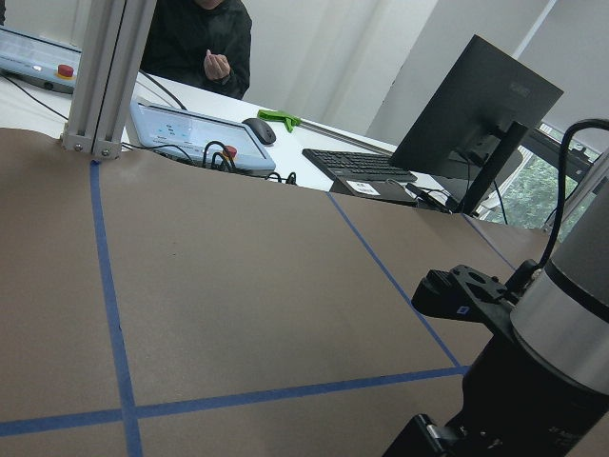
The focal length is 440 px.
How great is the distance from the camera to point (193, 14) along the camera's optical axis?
139.8 cm

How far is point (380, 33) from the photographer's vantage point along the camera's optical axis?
2.335m

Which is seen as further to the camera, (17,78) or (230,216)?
(17,78)

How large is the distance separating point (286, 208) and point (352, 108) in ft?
6.301

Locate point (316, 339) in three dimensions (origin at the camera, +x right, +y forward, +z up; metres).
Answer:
(0.013, 0.480, -0.118)

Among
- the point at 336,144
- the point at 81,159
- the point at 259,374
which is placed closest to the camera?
the point at 259,374

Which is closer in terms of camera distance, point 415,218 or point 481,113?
point 415,218

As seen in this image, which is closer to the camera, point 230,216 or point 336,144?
point 230,216

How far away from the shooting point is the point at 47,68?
35.85 inches

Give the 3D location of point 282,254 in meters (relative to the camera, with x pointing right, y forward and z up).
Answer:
(-0.030, 0.584, -0.032)

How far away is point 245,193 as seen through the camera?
675 mm

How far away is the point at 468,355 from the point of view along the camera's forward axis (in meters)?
0.582

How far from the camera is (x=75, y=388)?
12.73 inches

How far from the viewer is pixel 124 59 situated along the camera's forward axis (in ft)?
1.699

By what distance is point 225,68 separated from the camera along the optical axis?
1.443m

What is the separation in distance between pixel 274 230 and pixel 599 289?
0.435m

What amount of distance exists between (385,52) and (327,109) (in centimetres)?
47.1

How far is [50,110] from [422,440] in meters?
0.869

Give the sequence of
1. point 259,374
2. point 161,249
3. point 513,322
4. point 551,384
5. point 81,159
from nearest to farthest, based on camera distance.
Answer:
point 551,384 → point 513,322 → point 259,374 → point 161,249 → point 81,159

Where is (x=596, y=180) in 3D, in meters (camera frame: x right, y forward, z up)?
(0.774, 1.168, 0.133)

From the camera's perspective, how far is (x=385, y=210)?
87.0 cm

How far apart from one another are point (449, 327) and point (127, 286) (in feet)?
1.407

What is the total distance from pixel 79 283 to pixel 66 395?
117 mm
